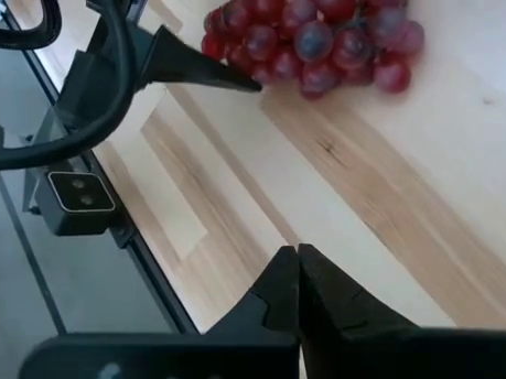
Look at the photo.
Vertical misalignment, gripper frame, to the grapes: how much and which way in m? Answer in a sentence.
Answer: For the arm to point straight at the grapes, its up/down shift in the gripper's own frame is 0.07 m up.
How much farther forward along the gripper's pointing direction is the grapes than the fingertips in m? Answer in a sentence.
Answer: In the pointing direction, the distance still to close between the jaws and the grapes is 0.11 m.
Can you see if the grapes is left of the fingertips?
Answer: No.
